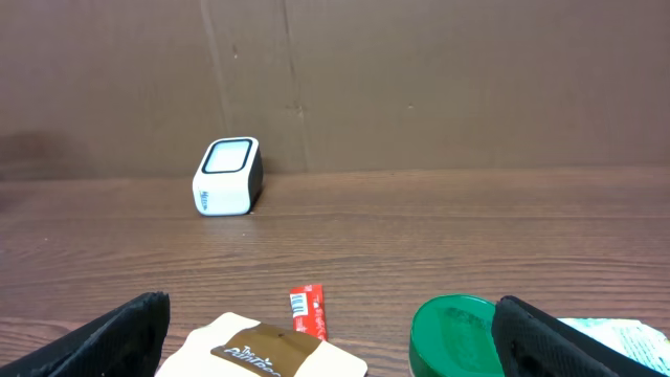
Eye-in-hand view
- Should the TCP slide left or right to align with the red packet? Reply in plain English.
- Going by the photo, left.
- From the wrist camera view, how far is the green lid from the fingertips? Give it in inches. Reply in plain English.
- Approximately 5.0 inches.
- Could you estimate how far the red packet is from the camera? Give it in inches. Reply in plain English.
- I'd say 13.7 inches.
